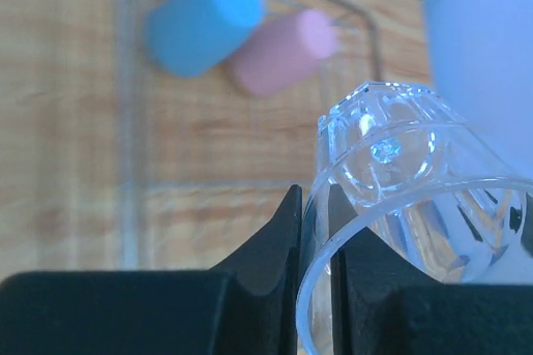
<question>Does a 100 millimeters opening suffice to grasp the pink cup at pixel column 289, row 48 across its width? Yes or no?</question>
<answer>yes</answer>
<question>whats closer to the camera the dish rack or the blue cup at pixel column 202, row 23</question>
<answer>It looks like the blue cup is nearer.</answer>
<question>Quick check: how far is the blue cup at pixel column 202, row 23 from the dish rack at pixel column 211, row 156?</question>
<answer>approx 158 millimeters</answer>
